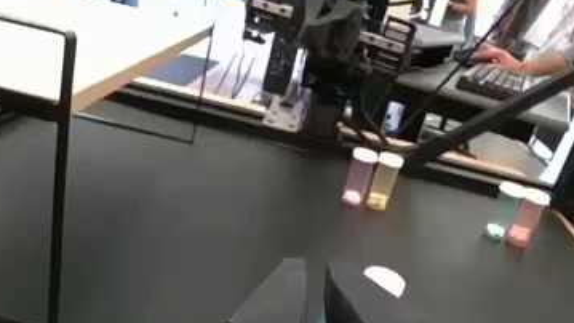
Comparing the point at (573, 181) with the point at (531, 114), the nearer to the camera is the point at (573, 181).
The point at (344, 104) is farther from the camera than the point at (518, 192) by 0.15 meters.
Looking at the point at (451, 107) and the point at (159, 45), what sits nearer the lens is the point at (159, 45).
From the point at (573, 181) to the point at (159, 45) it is 0.60 meters.
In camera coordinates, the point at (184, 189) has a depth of 0.53 meters.
